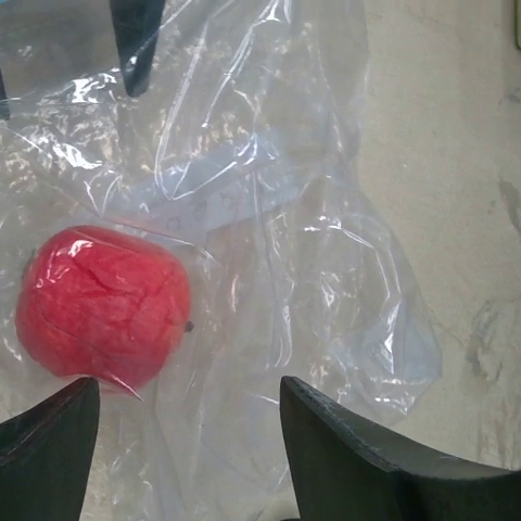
Hey, can you tell whether the gripper is left or right of the red fruit at x=102, y=309 in this picture?
Answer: right
If the camera-carrying gripper advances 20 mm, do the fingertips stop short of the point even with the red fruit at x=102, y=309?
Answer: Yes
